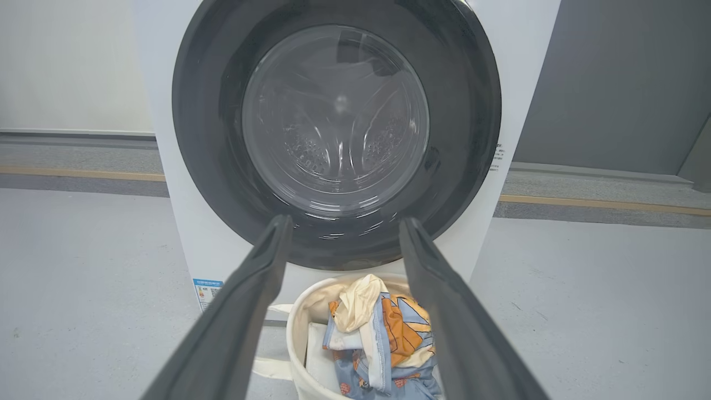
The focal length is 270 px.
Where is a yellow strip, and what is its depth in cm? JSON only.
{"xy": [70, 174], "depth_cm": 127.9}
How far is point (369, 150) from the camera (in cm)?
50.8
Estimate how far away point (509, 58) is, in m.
0.411
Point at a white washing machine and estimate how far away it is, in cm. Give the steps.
Location: (339, 106)
Endpoints: (160, 153), (512, 153)
Apparent span = 512 - 160 = 352 px
True span: about 63.3 cm
Depth = focal length * true span / apparent span = 270 * 63.3 / 352 = 48.6 cm
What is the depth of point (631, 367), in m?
0.675
